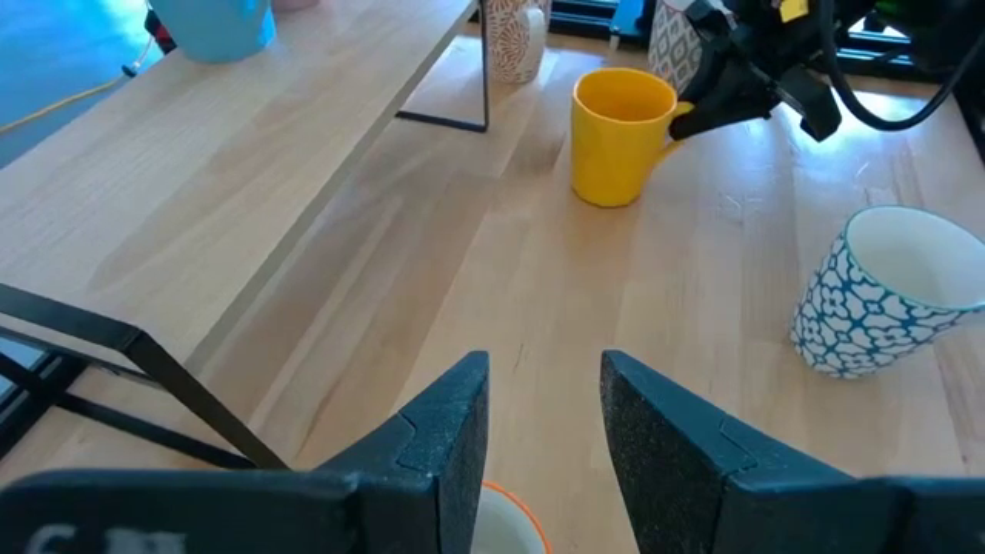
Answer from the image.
If this photo were printed on thin paper and held up to a light, would the yellow-patterned mug @ (627, 106) look to the left or right of the blue mug @ (220, 30) when seen from the back? Answer: left
To increase the gap between the handle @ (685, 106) and the blue-patterned cream mug @ (925, 253) by moving only the handle, do I sweep it left or right in the image? Answer: left
Is the claim 'the blue-patterned cream mug @ (925, 253) is not on the left side of the photo' correct? Answer: yes
Which piece, right or left, would the handle land in if the picture were sliced top to bottom at a point between the handle and the blue mug @ (220, 30)? Answer: right
With image rows numbered from the top starting at zero, is the row number of the blue mug @ (220, 30) larger than that of the blue-patterned cream mug @ (925, 253)? Answer: no
